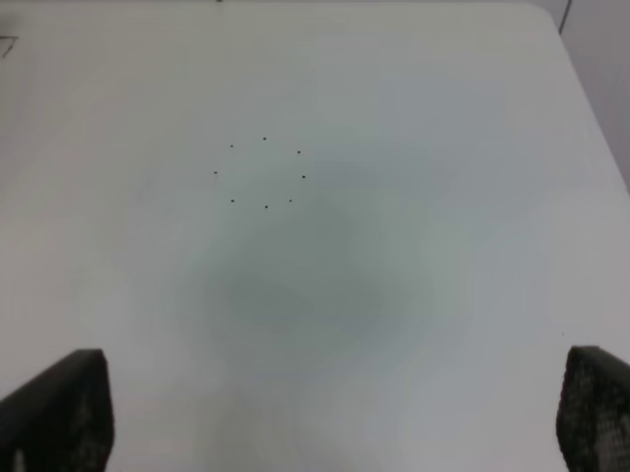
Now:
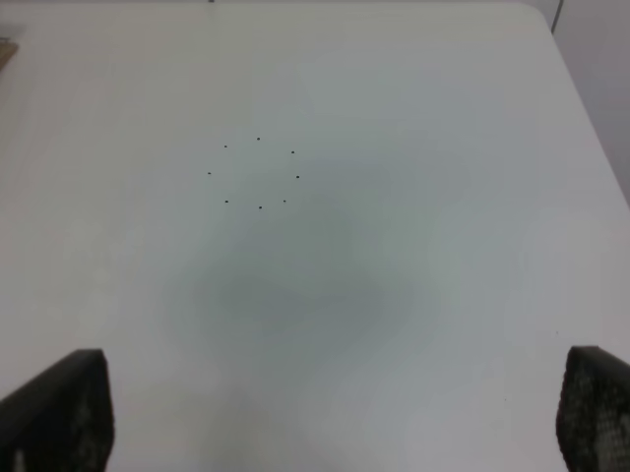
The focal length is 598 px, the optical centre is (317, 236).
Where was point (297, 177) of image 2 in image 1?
[303, 177]
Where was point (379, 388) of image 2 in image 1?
[384, 393]
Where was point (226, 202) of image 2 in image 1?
[232, 201]
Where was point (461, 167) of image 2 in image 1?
[466, 169]
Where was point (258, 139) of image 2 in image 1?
[264, 139]
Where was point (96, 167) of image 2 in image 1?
[98, 166]
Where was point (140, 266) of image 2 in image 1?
[142, 268]
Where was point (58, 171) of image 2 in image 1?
[59, 170]
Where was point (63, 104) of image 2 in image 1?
[64, 102]
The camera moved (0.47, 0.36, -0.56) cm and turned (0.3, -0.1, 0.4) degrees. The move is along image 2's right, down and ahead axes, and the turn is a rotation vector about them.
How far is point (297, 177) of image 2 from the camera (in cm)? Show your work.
In image 1: (303, 177)
Lens distortion: small
With the camera's turn undone = (303, 177) rotated by (-0.3, 0.1, -0.4) degrees = (304, 180)
Shift in x = 304 − 297 = 7 px, too small to triangulate
Depth by eye ≈ 52.8 cm
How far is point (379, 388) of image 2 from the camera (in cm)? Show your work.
In image 1: (384, 393)
Lens distortion: small
With the camera's turn undone = (384, 393) rotated by (-0.3, 0.1, -0.4) degrees = (386, 396)
Shift in y = 396 − 388 = 8 px, too small to triangulate
Depth by eye ≈ 40.2 cm
